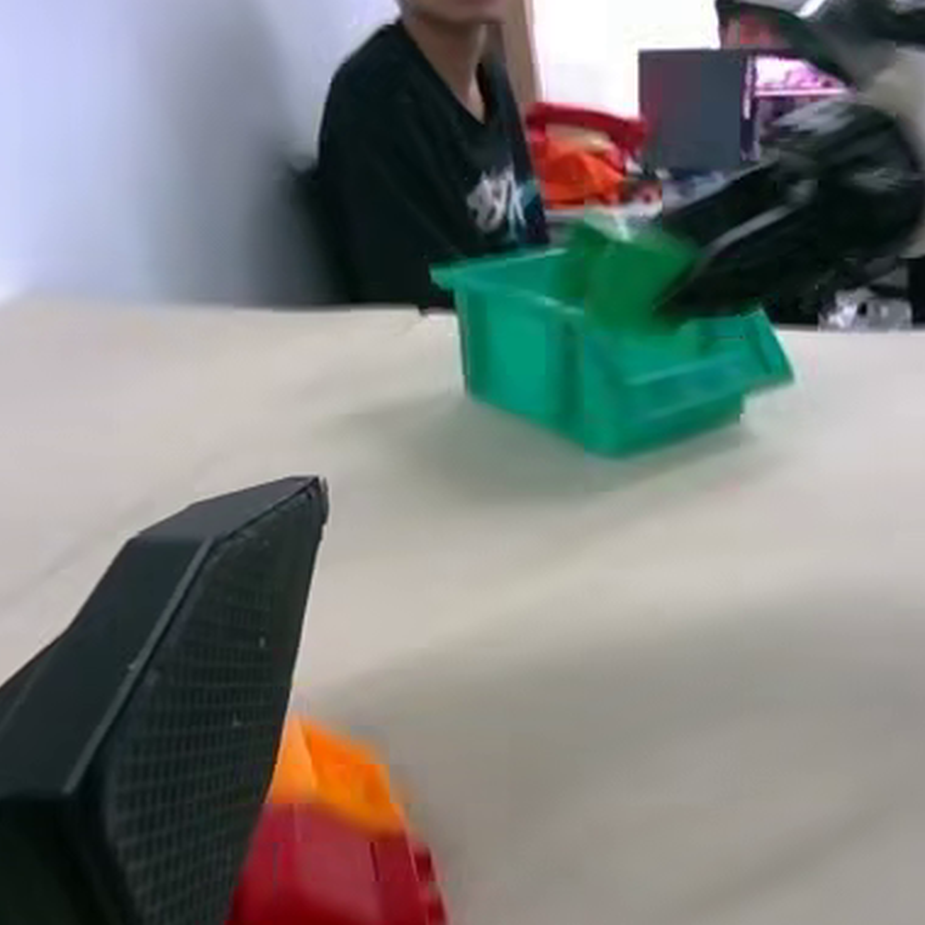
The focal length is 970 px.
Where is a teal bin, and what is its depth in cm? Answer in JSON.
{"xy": [624, 393], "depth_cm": 47.4}
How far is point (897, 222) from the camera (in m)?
0.33
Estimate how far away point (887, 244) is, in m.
0.33
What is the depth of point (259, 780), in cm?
8.1
